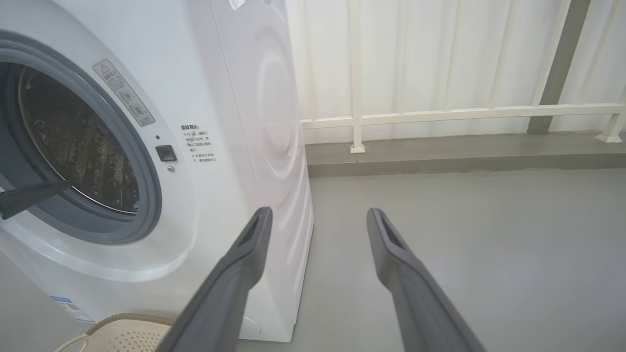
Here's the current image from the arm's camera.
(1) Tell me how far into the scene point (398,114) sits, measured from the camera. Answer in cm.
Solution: 114.2 centimeters
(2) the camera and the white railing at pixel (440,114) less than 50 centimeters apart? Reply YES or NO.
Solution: NO
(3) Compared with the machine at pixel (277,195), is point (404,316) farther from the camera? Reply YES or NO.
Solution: NO
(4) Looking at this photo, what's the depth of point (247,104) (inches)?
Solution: 13.1 inches
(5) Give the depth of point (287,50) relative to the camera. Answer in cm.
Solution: 54.8 centimeters
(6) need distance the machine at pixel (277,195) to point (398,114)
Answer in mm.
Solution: 922 millimeters
